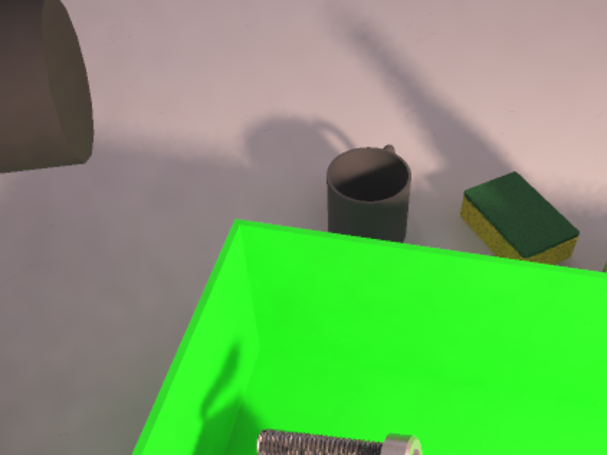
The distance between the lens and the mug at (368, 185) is 75.3 cm.
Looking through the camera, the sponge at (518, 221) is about 69.3 cm away.
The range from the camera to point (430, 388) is 60.3 cm.
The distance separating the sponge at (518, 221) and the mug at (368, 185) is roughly 16.5 cm.
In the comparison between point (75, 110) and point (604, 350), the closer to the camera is point (75, 110).
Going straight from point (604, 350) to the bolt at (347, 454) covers 24.4 cm.
